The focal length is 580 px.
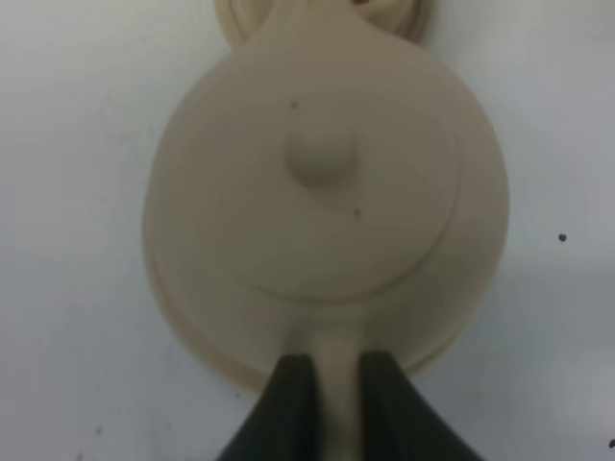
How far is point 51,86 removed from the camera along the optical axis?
0.613ft

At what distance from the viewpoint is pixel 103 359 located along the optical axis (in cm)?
18.6

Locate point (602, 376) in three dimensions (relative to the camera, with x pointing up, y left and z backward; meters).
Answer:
(-0.049, -0.102, -0.201)

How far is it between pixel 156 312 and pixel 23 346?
42 mm

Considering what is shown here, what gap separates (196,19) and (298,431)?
0.150 m

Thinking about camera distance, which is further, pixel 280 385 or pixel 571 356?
pixel 571 356

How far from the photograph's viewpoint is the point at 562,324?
0.657ft

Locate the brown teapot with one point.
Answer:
(322, 192)

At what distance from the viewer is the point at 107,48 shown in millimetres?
189

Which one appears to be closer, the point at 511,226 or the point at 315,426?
the point at 315,426

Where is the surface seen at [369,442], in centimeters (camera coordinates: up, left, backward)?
(-3.7, -1.1, -10.4)

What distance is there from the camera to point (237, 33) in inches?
7.53

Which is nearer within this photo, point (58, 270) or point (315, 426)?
point (315, 426)

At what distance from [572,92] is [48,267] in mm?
186

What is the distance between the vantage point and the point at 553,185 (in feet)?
0.663

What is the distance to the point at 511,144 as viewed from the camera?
0.660ft

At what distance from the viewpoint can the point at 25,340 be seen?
7.23 inches

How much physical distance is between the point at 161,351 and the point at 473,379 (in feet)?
0.342
